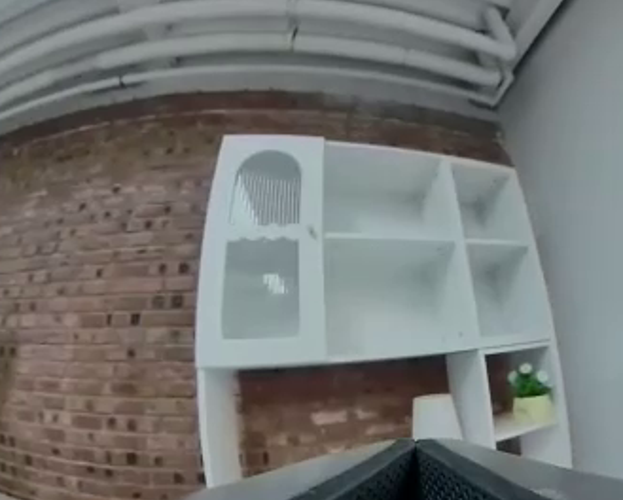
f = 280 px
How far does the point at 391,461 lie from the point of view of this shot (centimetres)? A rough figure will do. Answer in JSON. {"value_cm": 7}
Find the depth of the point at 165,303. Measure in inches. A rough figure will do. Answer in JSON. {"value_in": 40}
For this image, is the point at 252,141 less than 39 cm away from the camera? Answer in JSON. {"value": false}
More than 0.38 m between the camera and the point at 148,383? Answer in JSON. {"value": true}
